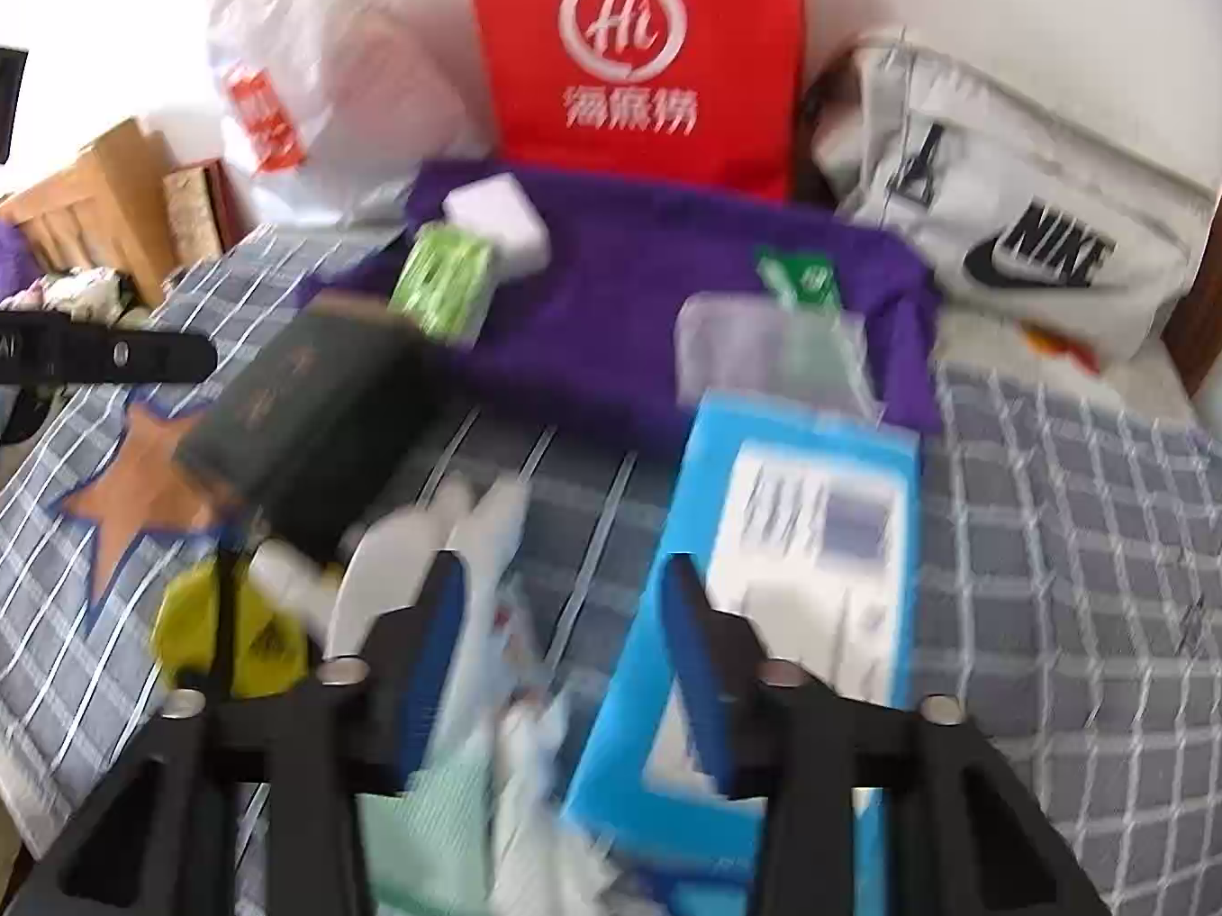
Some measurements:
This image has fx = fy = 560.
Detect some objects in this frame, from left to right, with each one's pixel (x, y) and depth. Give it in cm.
yellow pouch: [270, 651], 19.2 cm
black box: [304, 439], 20.9 cm
green snack packet: [446, 284], 30.1 cm
purple storage box: [584, 343], 30.6 cm
green snack packet: [794, 279], 32.4 cm

